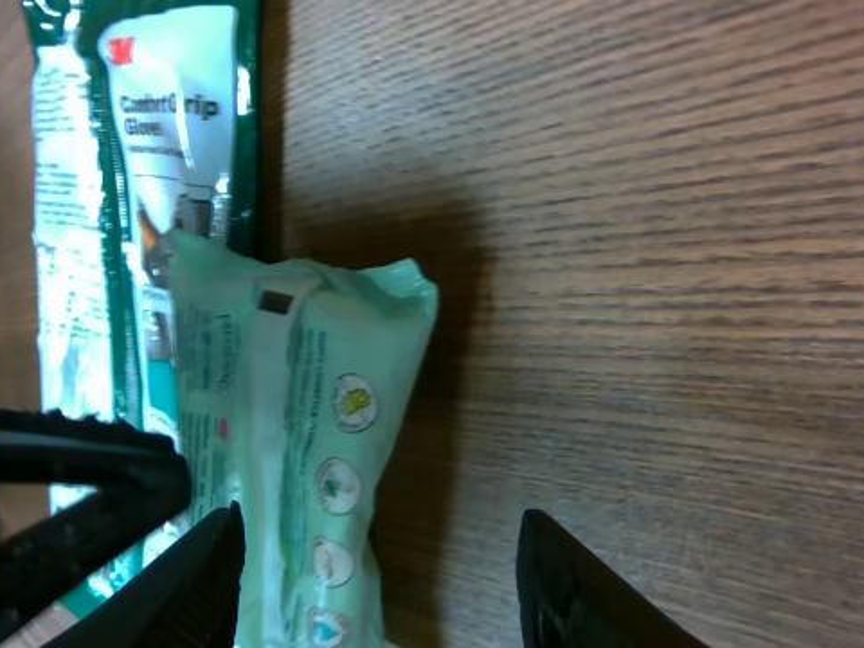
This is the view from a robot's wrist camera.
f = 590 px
Suppose another picture is butted against this photo's left edge. Is the packet at (146, 62) nearer that shared border than the opposite edge?
Yes.

Which is safer from a crop that removes the top part of the photo, the green package at (303, 333) or the packet at (146, 62)?
The green package.

